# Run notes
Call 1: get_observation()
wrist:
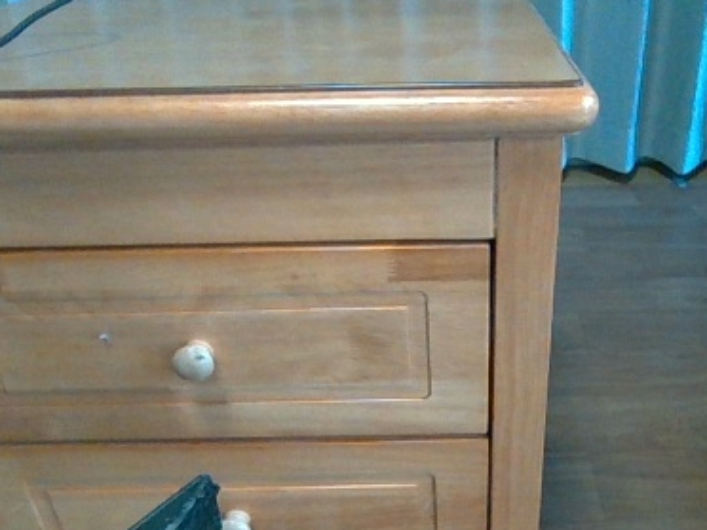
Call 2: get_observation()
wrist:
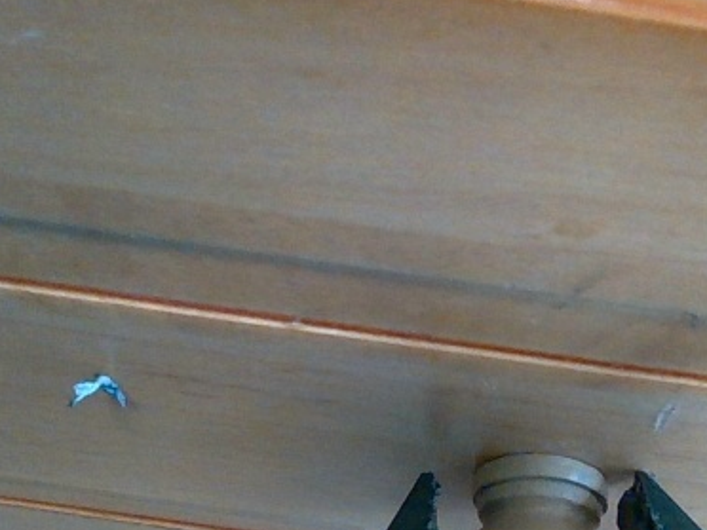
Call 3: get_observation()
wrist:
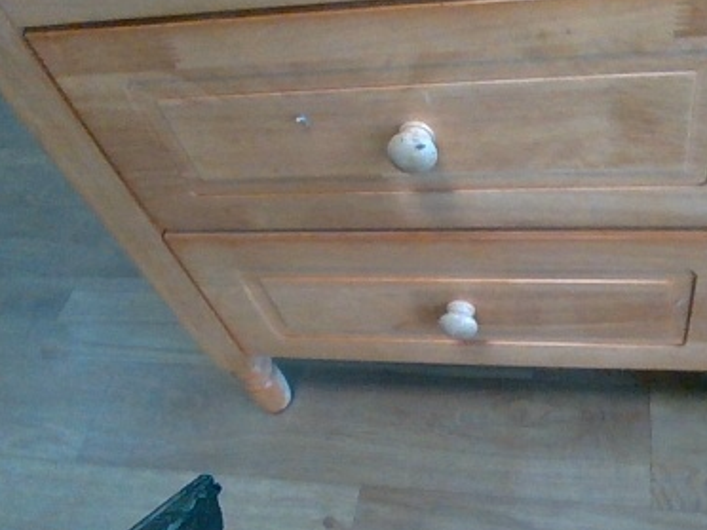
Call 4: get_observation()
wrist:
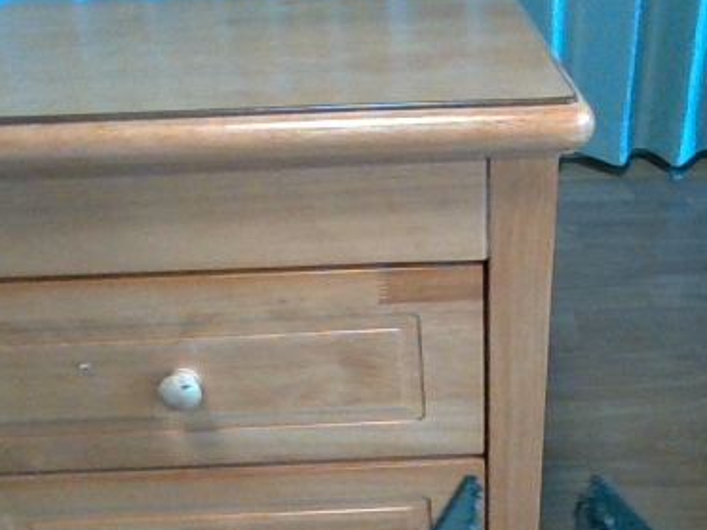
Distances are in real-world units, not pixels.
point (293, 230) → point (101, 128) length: 4.2 in
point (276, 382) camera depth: 18.7 in
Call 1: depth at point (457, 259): 17.7 in
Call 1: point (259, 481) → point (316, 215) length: 8.5 in
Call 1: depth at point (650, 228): 53.5 in
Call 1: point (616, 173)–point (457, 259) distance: 50.6 in
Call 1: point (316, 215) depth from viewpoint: 17.5 in
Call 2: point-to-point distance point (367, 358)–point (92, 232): 1.1 in
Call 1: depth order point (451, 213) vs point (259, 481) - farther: Point (259, 481)
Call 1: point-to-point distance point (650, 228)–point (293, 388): 41.4 in
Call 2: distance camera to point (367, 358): 3.1 in
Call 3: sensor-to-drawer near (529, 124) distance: 14.4 in
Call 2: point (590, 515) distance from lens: 3.4 in
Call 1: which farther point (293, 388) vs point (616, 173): Point (616, 173)
